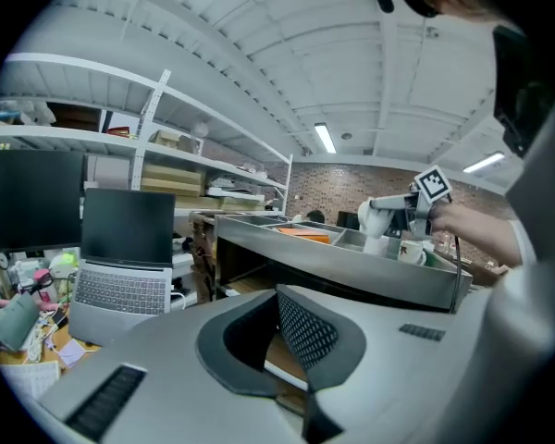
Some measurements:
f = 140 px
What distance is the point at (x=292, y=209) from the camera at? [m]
That's 3.90 m.
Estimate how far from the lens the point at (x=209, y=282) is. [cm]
Its depth is about 66 cm.
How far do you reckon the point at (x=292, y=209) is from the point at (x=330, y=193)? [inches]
Close to 44 in.
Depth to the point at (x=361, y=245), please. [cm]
63 cm, roughly.
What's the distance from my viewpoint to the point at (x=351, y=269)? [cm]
27 cm from the camera.
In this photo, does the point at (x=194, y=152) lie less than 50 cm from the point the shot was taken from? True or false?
false
